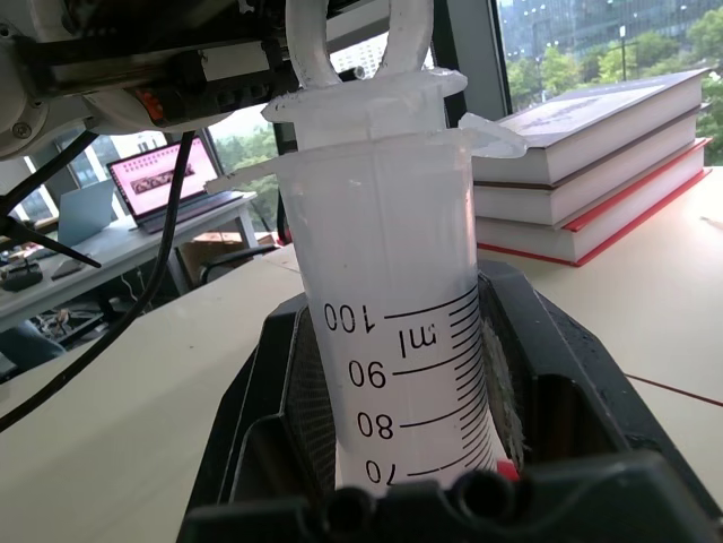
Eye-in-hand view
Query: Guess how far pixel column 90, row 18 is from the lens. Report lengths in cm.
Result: 11.5 cm
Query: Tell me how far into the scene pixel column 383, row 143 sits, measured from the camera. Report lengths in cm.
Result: 6.7 cm
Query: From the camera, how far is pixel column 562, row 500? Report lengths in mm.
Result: 51 mm
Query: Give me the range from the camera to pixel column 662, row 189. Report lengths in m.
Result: 0.455 m
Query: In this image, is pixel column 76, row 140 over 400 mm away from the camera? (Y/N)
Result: N
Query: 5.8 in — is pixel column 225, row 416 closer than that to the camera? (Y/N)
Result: Y
